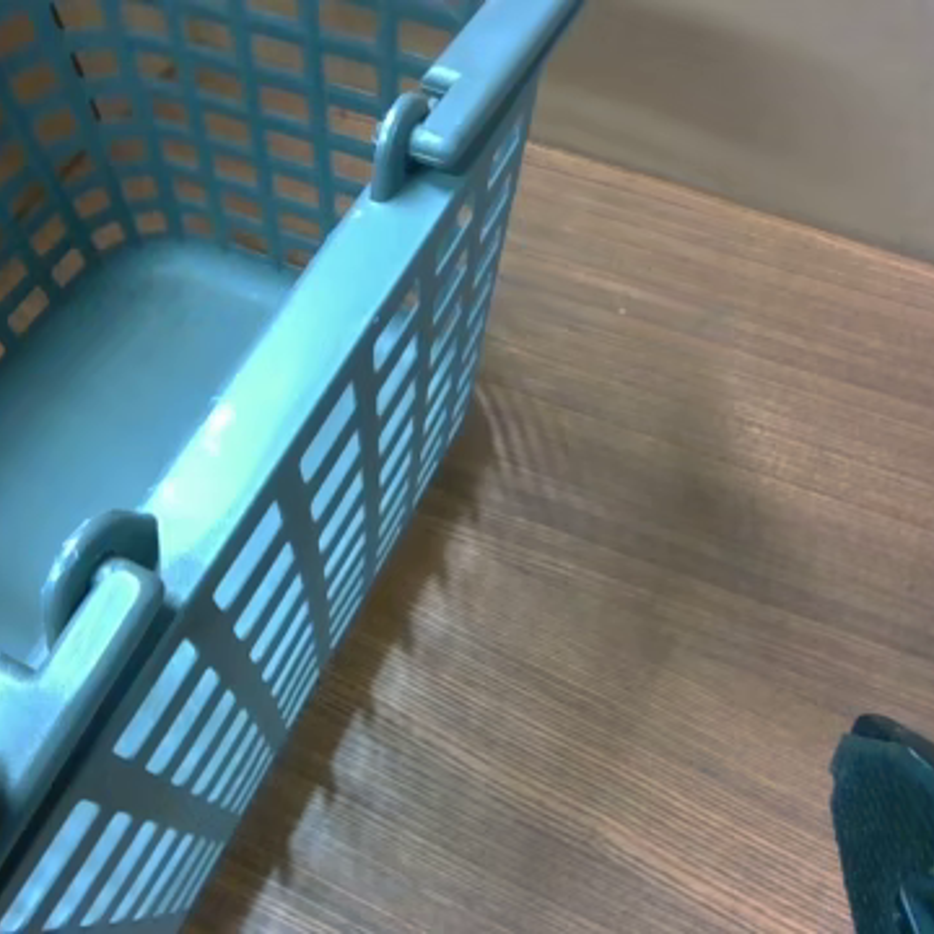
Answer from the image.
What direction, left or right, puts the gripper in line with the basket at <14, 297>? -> left
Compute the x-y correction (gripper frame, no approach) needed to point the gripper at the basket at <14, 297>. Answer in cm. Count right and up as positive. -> [-20.7, -4.1]
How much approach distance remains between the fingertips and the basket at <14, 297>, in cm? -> 36.4
